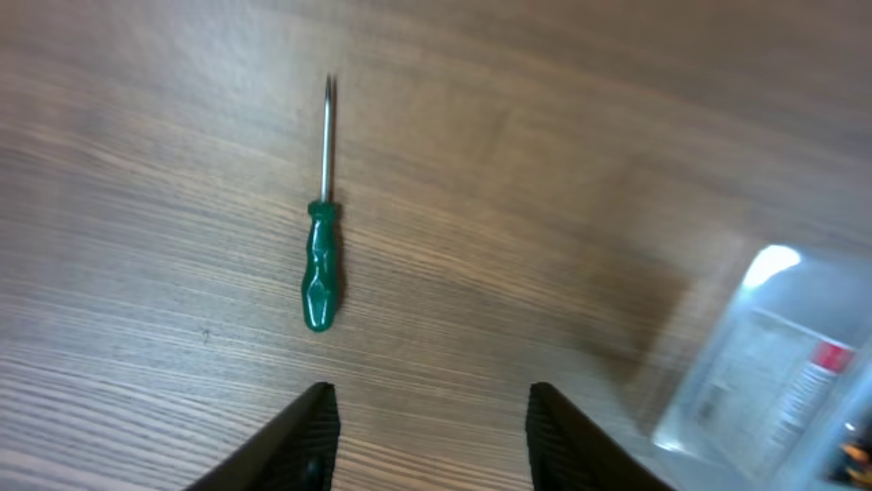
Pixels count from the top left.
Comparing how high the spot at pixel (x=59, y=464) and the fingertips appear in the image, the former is lower.
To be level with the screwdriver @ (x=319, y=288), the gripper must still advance 5.3 inches.
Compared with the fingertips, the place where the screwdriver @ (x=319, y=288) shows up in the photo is higher.
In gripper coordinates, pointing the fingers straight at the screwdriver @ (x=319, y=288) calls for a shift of 2.5 inches left and 2.1 inches down.
